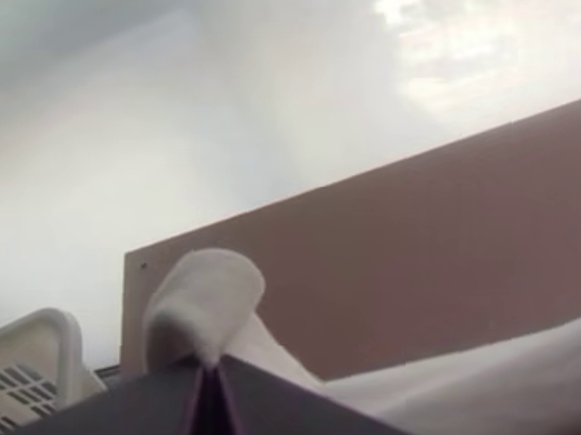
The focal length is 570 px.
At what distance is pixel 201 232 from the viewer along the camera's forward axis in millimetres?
572

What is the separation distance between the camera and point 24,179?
0.676 m

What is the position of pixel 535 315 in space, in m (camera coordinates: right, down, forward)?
(0.189, 0.073, 0.404)

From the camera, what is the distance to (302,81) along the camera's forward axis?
2.152 ft

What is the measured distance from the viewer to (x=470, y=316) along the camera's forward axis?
423 mm

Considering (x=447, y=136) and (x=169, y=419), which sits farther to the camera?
(x=447, y=136)

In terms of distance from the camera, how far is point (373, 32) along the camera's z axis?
62.8 cm

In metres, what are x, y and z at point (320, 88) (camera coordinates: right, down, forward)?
(0.037, -0.153, 0.667)

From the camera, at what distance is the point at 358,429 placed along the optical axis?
6.4 centimetres

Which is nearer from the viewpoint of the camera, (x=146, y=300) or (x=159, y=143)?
(x=146, y=300)

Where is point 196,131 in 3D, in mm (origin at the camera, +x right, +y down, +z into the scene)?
(-112, -104, 675)

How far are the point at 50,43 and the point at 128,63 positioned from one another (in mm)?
90

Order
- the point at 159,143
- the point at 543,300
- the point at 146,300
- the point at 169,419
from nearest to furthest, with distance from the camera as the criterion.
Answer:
the point at 169,419, the point at 543,300, the point at 146,300, the point at 159,143

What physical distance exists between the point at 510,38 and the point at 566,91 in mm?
118

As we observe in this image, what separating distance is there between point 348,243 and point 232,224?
125 millimetres

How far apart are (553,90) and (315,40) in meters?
0.337

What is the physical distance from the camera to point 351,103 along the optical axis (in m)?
0.687

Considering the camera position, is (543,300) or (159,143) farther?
(159,143)

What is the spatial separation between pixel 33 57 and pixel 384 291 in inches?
17.47

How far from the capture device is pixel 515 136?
523 millimetres

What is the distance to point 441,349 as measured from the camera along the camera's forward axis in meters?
0.412

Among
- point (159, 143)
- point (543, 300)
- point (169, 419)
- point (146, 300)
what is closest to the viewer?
point (169, 419)

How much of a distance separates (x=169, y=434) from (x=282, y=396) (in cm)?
2.1
